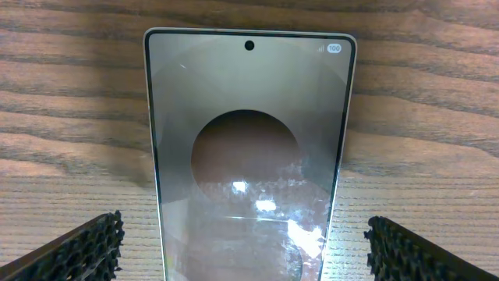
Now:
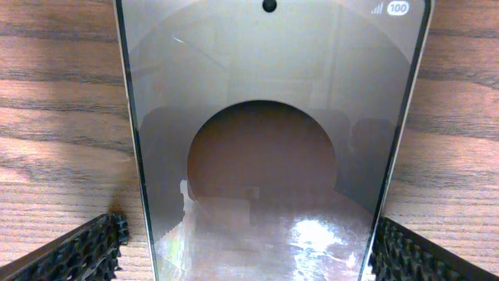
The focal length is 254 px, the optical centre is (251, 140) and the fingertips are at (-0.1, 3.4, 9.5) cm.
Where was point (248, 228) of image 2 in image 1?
[237, 207]
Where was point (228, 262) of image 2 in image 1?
[222, 237]
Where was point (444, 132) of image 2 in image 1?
[380, 133]
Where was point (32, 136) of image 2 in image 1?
[70, 139]
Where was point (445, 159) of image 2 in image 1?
[384, 153]
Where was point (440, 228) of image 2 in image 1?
[386, 208]
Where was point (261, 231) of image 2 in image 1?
[247, 209]
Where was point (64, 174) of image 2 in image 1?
[93, 168]
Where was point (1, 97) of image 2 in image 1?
[50, 108]
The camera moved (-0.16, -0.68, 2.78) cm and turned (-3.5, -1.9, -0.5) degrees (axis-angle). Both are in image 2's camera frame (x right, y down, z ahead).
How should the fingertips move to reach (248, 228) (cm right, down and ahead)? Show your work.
Same point in image 1: (237, 207)
Lens distortion: small
Corrected for the turn = (237, 207) rotated by (3.5, 1.9, 0.5) degrees = (245, 190)
Parallax in y = 190 - 228 = -38 px
Pixels from centre = 190 - 140 = 50 px
Depth = (focal length × move down - pixels from centre × move ahead) / parallax = (254 × (-0.68) - 50 × 2.78) / (-38) = (-172.72 - 139) / (-38) = -311.72 / (-38) = 8.2 cm
Right of the camera = (x - centre x) × depth / focal length = (248 - 251) × 8.2 / 254 = -0.1 cm
Down from the camera = (y - centre y) × depth / focal length = (228 - 140) × 8.2 / 254 = 2.8 cm
Offset = (right, down, depth) - fingertips = (-0.1, 2.8, 8.2) - (-0.1, 3.4, 9.5) = (0.0, -0.6, -1.3) cm
Is that point where the fingertips would close? maybe
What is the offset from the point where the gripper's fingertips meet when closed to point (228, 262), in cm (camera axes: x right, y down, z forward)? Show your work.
Same point in image 1: (222, 237)
Lens distortion: small
Corrected for the turn = (222, 237) rotated by (3.5, 1.9, 0.5) degrees = (230, 219)
Parallax in y = 219 - 262 = -43 px
Pixels from centre = 219 - 140 = 79 px
Depth = (focal length × move down - pixels from centre × move ahead) / parallax = (254 × (-0.68) - 79 × 2.78) / (-43) = (-172.72 - 219.62) / (-43) = -392.34 / (-43) = 9.1 cm
Right of the camera = (x - centre x) × depth / focal length = (228 - 251) × 9.1 / 254 = -0.8 cm
Down from the camera = (y - centre y) × depth / focal length = (262 - 140) × 9.1 / 254 = 4.4 cm
Offset = (right, down, depth) - fingertips = (-0.8, 4.4, 9.1) - (-0.1, 3.4, 9.5) = (-0.7, 1.0, -0.4) cm
Is that point where the fingertips would close? yes
